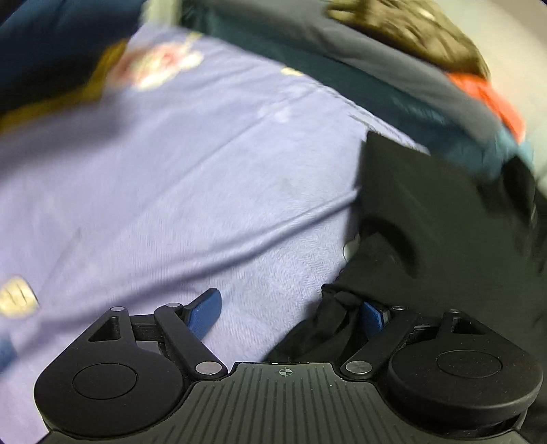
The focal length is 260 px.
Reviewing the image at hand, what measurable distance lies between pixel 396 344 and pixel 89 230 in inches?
8.01

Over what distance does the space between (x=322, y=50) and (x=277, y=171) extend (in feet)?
2.07

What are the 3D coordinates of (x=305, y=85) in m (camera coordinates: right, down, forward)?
(0.033, -0.194, 0.306)

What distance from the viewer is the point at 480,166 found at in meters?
0.47

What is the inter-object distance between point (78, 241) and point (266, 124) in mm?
205

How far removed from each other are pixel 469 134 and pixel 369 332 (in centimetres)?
58.2

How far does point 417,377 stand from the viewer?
0.05 meters

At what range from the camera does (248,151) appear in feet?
0.72

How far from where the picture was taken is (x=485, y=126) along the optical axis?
40.9 cm

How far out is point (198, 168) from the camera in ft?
0.66

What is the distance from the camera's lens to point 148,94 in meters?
0.23

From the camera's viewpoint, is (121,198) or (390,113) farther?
(390,113)

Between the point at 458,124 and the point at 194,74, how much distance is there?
555 millimetres

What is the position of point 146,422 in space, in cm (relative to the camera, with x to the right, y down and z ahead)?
(-2.8, 4.0, 3.5)

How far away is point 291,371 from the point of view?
0.199ft

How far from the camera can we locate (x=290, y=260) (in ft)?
0.60

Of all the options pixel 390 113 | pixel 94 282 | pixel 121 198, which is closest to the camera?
pixel 94 282

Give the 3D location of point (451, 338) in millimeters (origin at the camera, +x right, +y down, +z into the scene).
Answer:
(54, 35, 62)

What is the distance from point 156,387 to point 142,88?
30.3 centimetres

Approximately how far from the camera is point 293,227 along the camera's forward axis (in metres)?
0.19

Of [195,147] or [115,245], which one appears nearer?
[115,245]

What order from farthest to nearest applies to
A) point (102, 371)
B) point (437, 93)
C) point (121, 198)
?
point (437, 93) > point (121, 198) > point (102, 371)

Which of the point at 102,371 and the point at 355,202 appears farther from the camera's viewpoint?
the point at 355,202
